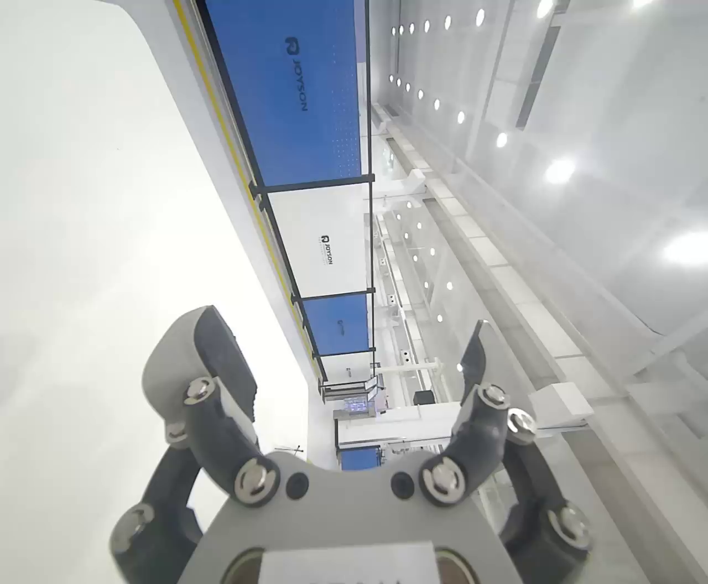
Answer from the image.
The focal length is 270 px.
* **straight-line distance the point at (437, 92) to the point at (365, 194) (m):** 4.23
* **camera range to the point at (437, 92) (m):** 4.63
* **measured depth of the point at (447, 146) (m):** 4.67
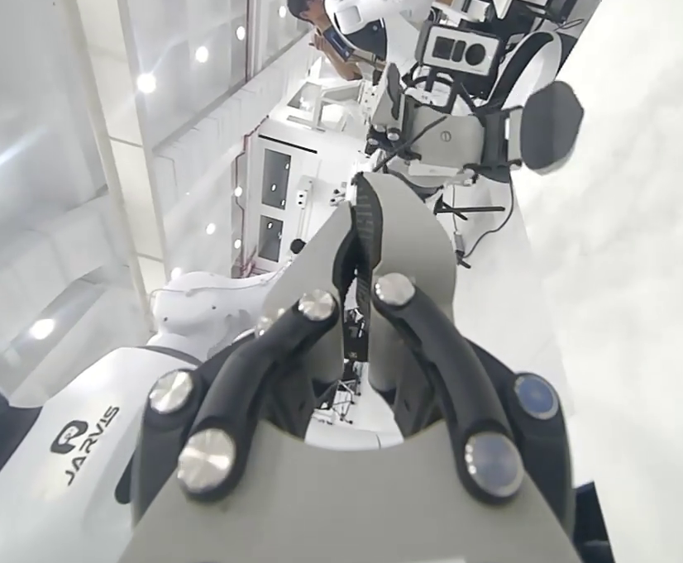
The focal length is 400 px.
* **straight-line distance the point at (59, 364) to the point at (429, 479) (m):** 5.51
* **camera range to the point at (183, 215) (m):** 5.15
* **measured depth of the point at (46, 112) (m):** 3.28
